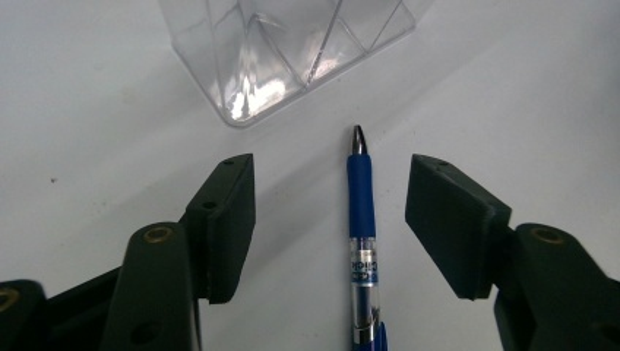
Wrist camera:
the blue pen camera depth: 14cm
the surface at (x=198, y=221) camera depth: 7cm
